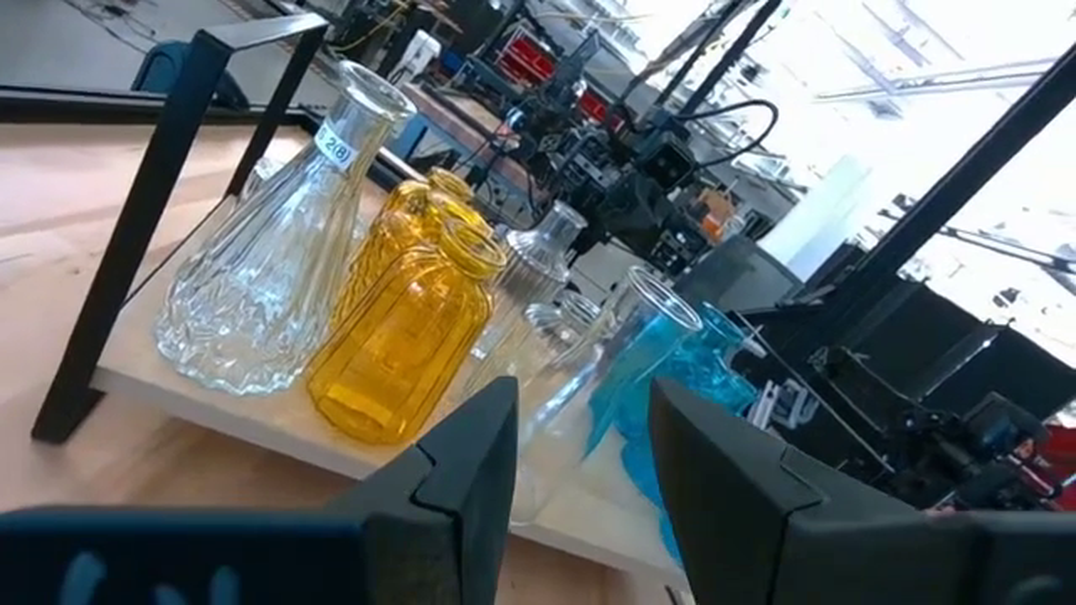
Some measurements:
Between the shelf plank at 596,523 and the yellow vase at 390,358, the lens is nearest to the yellow vase.
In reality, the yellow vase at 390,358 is 5.7 cm wide.
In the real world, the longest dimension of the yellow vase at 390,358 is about 12.0 cm.
